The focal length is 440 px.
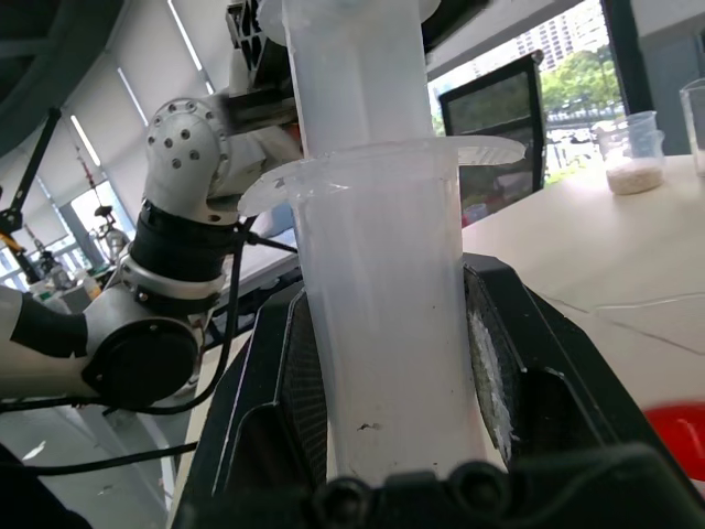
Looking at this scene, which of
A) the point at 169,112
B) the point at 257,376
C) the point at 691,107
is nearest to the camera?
the point at 257,376

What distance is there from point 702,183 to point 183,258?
2.146 ft

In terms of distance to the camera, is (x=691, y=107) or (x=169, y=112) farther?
(x=691, y=107)

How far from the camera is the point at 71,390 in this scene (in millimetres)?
269

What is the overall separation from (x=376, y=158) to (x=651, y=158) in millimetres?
602

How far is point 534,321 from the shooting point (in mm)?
65

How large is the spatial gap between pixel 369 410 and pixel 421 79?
63 mm

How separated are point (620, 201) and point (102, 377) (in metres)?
0.654

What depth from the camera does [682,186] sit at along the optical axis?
1.888 feet

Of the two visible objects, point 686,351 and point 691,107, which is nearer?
point 686,351

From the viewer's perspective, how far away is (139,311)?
0.859 feet

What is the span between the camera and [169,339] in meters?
0.272

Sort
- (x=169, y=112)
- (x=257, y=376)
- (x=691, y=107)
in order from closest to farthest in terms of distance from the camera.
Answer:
(x=257, y=376) < (x=169, y=112) < (x=691, y=107)

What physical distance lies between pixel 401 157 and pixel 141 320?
233 mm

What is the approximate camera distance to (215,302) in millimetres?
296

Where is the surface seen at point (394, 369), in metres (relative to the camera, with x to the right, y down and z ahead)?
(0.009, 0.020, 0.081)

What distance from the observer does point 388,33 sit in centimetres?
7.8

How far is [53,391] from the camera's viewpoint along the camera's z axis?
266 millimetres

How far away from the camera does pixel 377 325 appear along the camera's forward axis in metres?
0.080

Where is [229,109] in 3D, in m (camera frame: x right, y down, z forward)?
(-0.046, -0.061, 0.169)

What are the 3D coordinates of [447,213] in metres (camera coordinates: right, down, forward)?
(0.018, -0.009, 0.079)

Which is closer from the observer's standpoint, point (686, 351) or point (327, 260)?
point (327, 260)

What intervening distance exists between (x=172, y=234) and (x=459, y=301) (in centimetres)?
21.0
